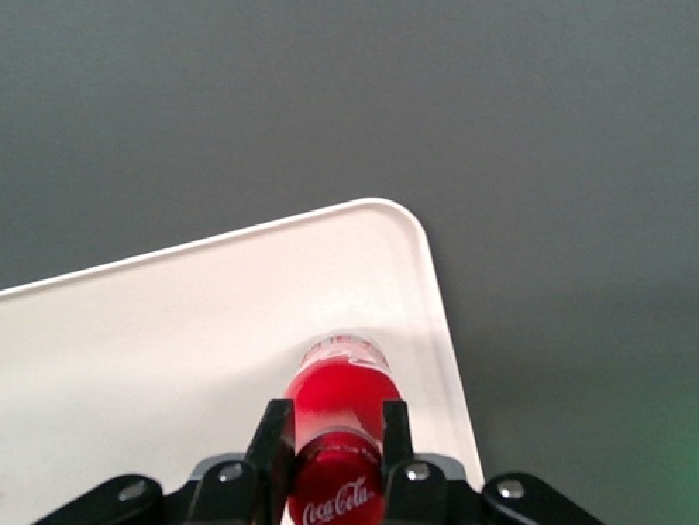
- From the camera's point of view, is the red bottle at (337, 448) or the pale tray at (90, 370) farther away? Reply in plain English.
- I'd go with the pale tray.
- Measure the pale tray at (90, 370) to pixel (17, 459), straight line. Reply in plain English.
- The distance is about 7.5 cm.
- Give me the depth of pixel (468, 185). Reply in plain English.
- Roughly 33.0 cm.
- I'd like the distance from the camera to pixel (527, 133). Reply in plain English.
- Roughly 32.5 cm from the viewpoint.
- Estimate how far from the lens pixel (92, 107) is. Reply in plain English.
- Around 31.0 cm.
